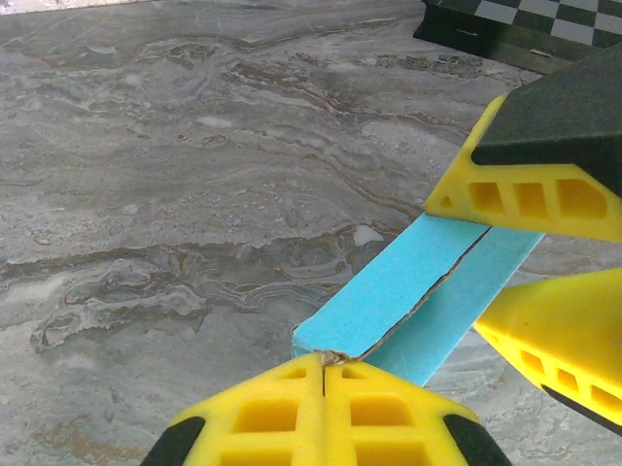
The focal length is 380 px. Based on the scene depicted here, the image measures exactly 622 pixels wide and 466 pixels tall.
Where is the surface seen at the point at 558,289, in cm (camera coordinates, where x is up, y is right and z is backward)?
(-2.1, 8.9, -13.8)

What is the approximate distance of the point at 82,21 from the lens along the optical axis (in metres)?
0.444

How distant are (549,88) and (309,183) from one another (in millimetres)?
223

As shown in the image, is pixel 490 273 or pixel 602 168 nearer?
pixel 602 168

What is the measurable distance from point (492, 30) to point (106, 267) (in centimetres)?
43.8

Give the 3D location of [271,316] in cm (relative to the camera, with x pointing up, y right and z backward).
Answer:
(-5.4, -2.8, -24.5)

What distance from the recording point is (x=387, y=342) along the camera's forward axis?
108 mm

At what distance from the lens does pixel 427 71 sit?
41.2cm

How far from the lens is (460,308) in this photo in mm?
116

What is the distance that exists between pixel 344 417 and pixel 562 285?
0.376 feet

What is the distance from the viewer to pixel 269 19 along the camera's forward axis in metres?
0.463

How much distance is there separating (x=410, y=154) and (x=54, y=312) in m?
0.293

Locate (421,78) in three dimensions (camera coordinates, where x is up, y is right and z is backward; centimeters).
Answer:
(16.6, 11.2, -40.4)

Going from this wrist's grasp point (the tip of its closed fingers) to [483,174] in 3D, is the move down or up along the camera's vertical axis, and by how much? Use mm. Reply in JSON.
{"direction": "up", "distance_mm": 50}

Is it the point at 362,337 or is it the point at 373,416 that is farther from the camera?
the point at 362,337

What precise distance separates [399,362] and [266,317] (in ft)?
0.493

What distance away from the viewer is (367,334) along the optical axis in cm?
10.1

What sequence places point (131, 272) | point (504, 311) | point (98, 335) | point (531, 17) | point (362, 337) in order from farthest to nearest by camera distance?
1. point (531, 17)
2. point (131, 272)
3. point (98, 335)
4. point (504, 311)
5. point (362, 337)

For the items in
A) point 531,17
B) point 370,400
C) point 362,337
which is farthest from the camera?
point 531,17

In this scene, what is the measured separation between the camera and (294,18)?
0.465 m

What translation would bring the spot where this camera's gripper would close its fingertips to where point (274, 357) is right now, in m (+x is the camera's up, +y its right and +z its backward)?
(-0.040, -0.026, -0.138)

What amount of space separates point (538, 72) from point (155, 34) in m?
0.434

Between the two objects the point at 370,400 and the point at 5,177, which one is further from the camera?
the point at 5,177

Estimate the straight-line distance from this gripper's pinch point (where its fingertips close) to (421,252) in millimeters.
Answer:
49

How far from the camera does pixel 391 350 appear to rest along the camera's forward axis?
107 millimetres

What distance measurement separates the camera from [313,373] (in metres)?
0.079

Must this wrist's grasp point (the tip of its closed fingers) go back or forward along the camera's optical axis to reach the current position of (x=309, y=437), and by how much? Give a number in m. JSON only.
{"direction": "back", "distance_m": 0.035}
